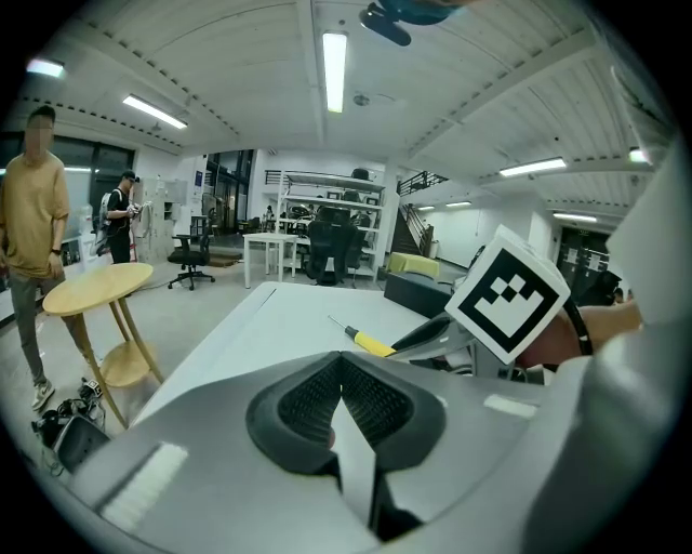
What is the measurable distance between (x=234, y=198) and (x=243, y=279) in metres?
4.573

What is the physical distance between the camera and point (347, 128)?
7.897 ft

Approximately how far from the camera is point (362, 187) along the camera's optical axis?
2.892 meters

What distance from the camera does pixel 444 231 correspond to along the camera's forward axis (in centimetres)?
530.6

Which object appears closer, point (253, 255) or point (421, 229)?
point (253, 255)

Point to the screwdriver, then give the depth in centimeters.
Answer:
[369,342], 22.6 centimeters

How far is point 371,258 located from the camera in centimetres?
353.7

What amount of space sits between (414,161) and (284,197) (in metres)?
2.808

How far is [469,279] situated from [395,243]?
5732 millimetres

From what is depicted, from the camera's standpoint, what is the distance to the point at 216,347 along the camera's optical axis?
18.2 cm

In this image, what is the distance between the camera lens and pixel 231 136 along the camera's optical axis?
2.496 metres

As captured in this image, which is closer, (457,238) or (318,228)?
(318,228)

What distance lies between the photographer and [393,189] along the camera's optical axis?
10.145 feet

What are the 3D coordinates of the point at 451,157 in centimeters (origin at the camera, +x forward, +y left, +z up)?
(259.8, -227.4, 242.3)

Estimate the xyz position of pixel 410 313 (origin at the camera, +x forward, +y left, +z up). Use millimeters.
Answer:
(348, -154, -91)

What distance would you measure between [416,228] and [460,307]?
6.213m

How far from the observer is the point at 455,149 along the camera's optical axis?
228.7cm

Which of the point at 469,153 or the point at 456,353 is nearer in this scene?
the point at 456,353
